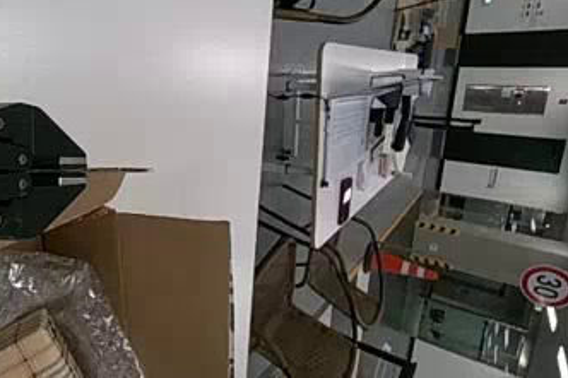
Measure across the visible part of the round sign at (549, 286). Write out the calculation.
Physical span ≈ 44.3 cm
Opposite edges: (549, 265), (549, 307)
Apparent span = 307 − 265 = 42 px
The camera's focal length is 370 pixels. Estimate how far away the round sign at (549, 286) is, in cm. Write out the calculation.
Depth = focal length × physical span ÷ apparent span = 370 × 44.3 ÷ 42 = 390.3 cm
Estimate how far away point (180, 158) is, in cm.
42.0
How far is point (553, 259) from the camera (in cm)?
615.8
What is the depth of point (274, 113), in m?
2.177
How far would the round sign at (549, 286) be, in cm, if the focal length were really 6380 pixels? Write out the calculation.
Depth = focal length × physical span ÷ apparent span = 6380 × 44.3 ÷ 42 = 6729.4 cm
